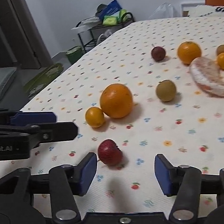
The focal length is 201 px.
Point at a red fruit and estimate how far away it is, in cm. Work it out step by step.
Location: (110, 151)
Opposite edges: (101, 142), (117, 165)
Apparent size = √((117 - 101)² + (165 - 142)²) = 28 px
Real size ≈ 2.8 cm
Distance from the camera = focal length · real size / apparent size = 201 · 2.8 / 28 = 20.1 cm
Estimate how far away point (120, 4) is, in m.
1.849
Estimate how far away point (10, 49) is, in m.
3.071
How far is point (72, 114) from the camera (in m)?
0.284
